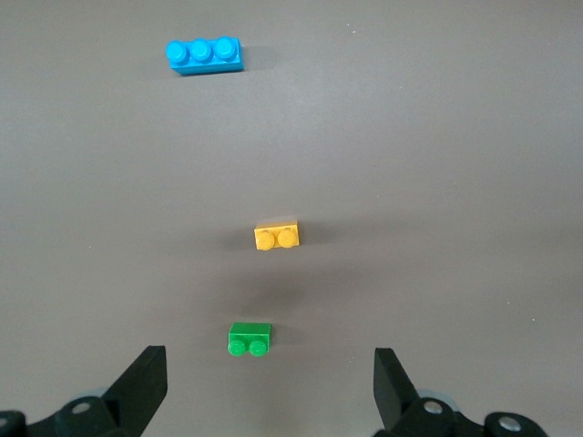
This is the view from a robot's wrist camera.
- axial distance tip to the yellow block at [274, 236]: 35.7 cm
